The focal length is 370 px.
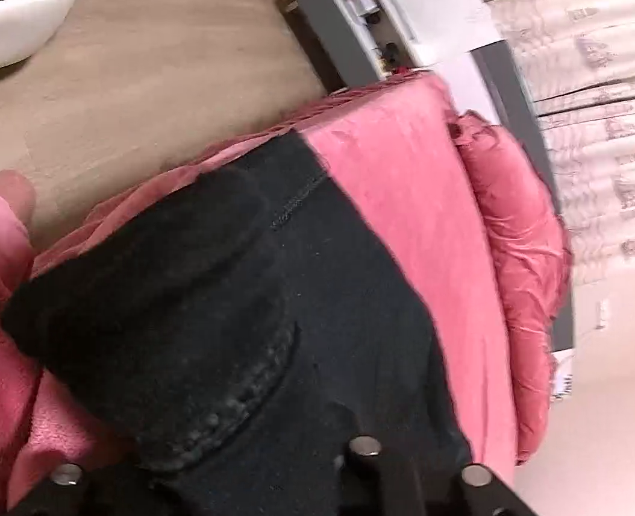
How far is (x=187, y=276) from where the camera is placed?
81mm

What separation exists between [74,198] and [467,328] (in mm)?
680

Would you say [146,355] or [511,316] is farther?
[511,316]

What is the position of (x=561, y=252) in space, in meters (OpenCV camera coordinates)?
(1.050, -0.031, 1.336)

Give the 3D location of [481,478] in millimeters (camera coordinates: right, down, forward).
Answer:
(39, 48, 67)

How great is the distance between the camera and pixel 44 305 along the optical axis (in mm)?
68

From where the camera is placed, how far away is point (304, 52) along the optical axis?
1.461 meters

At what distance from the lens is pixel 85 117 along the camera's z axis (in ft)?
1.779

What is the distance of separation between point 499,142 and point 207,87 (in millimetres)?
894

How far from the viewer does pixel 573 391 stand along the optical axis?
221.7 centimetres

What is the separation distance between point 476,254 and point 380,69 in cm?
96.9

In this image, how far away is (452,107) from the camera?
1.363 meters

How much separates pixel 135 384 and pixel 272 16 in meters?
1.646

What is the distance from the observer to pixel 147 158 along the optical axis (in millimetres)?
650

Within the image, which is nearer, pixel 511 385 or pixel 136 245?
pixel 136 245

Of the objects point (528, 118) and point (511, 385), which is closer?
point (511, 385)

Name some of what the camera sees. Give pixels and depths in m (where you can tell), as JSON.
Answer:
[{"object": "wood floor", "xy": [159, 58], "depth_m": 0.736}, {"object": "pants", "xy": [255, 335]}, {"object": "pink duvet", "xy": [520, 239], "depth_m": 1.131}]

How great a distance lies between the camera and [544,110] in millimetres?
1497
